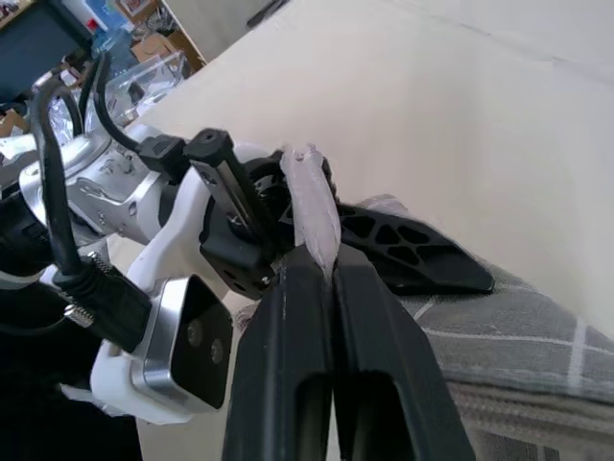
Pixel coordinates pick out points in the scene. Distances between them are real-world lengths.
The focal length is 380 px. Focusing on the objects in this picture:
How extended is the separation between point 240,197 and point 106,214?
109 mm

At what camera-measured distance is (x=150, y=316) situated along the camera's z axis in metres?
0.123

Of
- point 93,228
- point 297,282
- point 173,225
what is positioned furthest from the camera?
point 93,228

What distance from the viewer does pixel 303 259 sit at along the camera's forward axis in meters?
0.081

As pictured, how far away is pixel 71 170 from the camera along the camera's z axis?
7.61 inches

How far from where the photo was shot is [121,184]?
0.621 feet

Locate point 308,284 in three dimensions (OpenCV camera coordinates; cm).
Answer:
(0.1, 1.1, 7.2)

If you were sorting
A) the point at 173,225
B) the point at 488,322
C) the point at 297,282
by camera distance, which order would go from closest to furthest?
the point at 297,282 < the point at 488,322 < the point at 173,225

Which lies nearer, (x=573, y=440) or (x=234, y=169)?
(x=573, y=440)

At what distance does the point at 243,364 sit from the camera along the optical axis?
0.204ft

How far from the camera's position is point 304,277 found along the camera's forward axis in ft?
0.242

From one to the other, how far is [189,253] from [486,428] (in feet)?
0.377

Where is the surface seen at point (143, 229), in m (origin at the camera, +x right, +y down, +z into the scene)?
(-0.079, 0.001, 0.190)

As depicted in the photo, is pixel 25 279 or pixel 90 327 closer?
pixel 90 327

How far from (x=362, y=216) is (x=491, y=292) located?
4.7 centimetres

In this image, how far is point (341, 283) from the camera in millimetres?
73

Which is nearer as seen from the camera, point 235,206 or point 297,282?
point 297,282

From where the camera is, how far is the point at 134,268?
14.0 cm

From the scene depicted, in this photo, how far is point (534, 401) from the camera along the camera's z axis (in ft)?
0.277

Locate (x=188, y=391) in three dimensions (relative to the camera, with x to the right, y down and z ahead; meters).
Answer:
(-0.035, 0.051, 0.116)

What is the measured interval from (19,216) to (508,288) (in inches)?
9.68

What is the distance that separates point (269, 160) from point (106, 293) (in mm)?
89

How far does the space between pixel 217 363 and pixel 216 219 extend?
5.6cm
